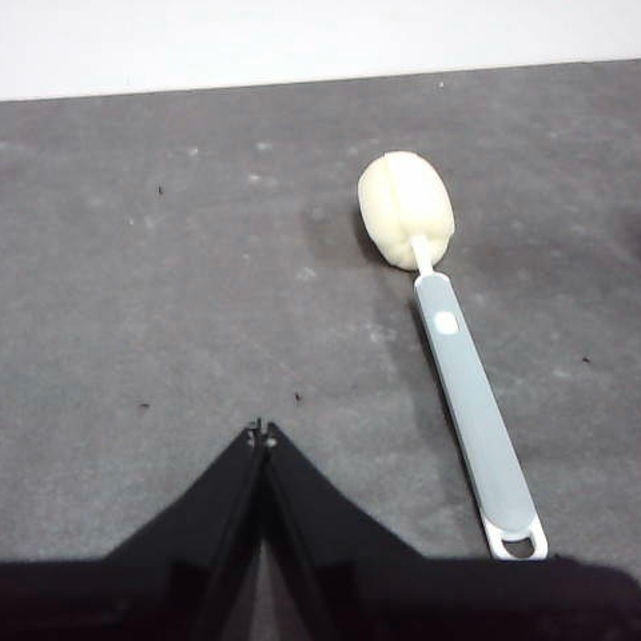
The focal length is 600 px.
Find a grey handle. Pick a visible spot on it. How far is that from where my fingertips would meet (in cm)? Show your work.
Where the fingertips would meet: pixel (260, 443), depth ≈ 13.3 cm
Grey handle: pixel (510, 520), depth ≈ 22.3 cm
Ahead = object depth − fingertip depth = 22.3 − 13.3 = 9.0 cm
Right of the fingertips ≈ 9.1 cm
Down from the fingertips ≈ 4.6 cm
Total distance = √(ahead² + right² + down²) = √(9.0² + 9.1² + 4.6²) = 13.6 cm
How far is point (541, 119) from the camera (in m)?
0.60
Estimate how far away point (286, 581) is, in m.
0.10
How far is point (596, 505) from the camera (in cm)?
23.8
